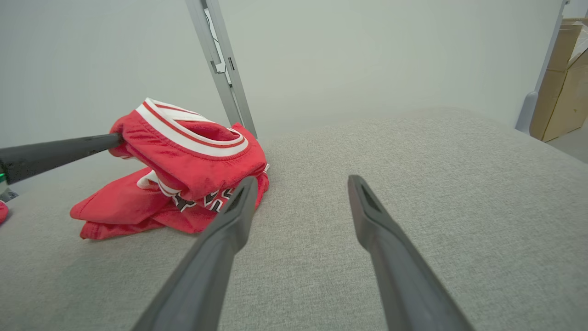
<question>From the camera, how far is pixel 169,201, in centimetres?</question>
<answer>26.9 centimetres from the camera.</answer>
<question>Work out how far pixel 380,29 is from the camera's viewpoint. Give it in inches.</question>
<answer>The camera is 24.2 inches from pixel 380,29.</answer>
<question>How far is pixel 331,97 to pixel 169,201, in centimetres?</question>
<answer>approx 57.3 centimetres</answer>
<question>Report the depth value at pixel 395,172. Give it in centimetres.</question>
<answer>Depth: 28.5 centimetres.</answer>
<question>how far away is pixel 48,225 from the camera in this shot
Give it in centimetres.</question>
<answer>It's about 32.1 centimetres away.</answer>
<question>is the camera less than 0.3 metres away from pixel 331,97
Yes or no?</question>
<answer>no</answer>
